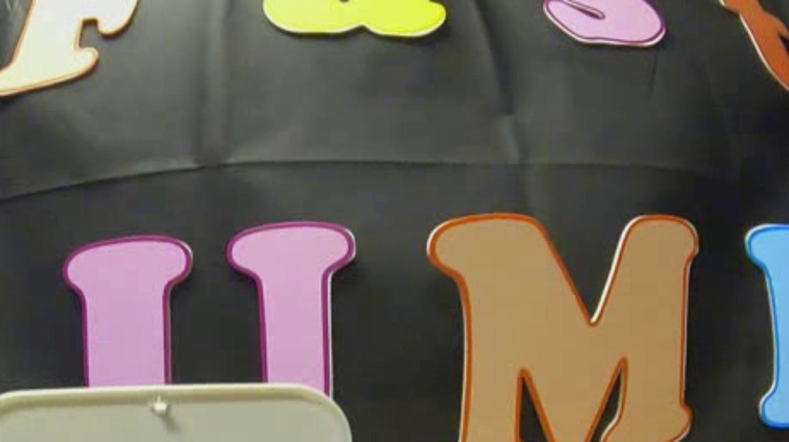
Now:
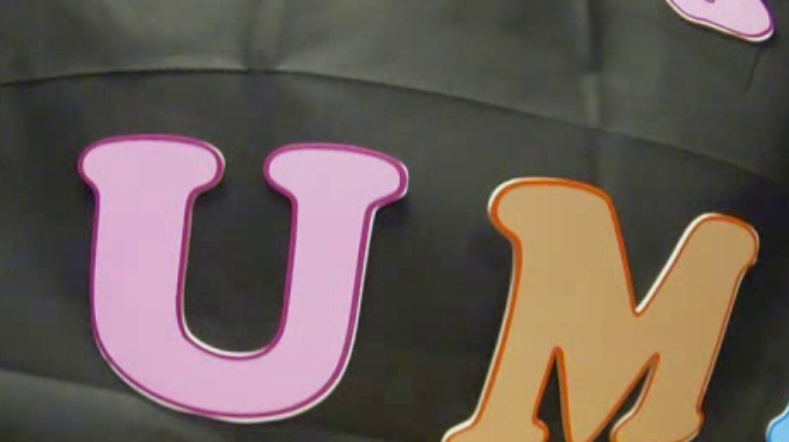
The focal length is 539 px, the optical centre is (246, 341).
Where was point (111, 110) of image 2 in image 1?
[86, 218]
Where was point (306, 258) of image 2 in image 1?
[276, 331]
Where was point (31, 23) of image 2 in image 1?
[5, 141]
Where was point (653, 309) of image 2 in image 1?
[607, 317]
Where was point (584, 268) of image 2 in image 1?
[531, 292]
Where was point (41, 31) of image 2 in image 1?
[15, 149]
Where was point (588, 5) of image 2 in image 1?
[491, 50]
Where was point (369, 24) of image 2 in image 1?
[299, 111]
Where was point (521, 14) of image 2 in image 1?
[433, 72]
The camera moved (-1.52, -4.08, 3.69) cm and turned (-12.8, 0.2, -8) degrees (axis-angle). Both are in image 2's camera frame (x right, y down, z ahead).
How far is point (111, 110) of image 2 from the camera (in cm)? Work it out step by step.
Match in image 1: (86, 218)
Lens distortion: too large to triangulate
Depth ≈ 49.1 cm
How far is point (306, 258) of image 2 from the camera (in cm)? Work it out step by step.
Match in image 1: (276, 331)
Lens distortion: too large to triangulate
Depth ≈ 47.1 cm
